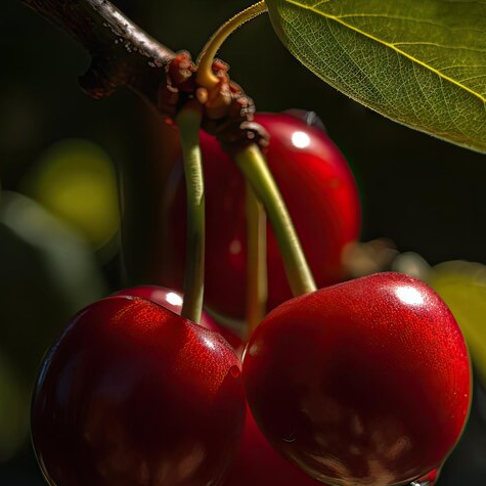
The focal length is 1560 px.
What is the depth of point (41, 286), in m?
0.22
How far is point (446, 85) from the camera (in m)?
0.15
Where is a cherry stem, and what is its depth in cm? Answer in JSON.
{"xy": [192, 213], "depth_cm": 16.5}
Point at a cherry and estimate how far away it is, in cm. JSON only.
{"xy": [137, 413], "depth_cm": 15.4}
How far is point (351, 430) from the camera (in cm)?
15.5
